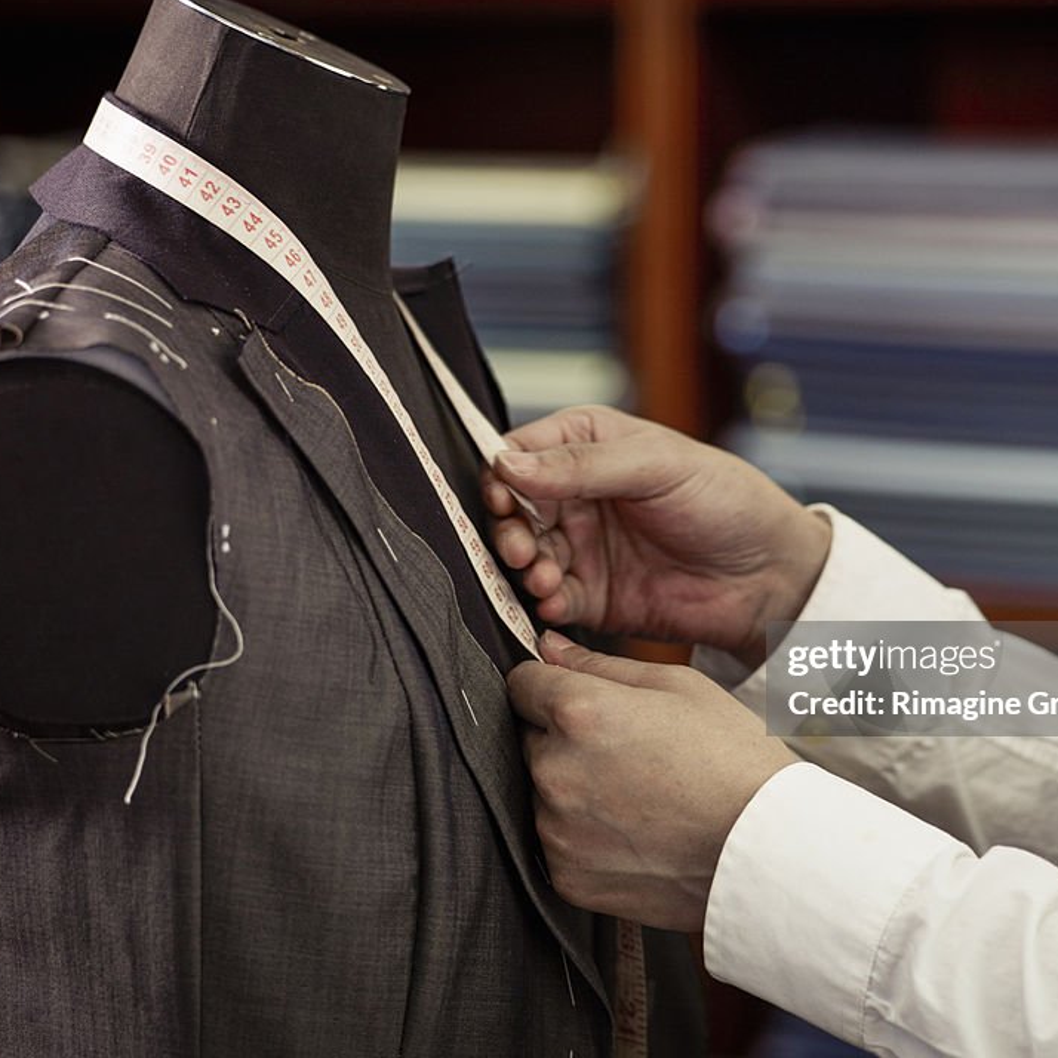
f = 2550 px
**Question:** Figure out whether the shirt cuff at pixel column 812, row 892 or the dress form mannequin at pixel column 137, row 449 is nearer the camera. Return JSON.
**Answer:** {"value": "dress form mannequin"}

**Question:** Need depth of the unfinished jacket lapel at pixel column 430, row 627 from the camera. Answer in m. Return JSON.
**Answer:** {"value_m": 1.21}

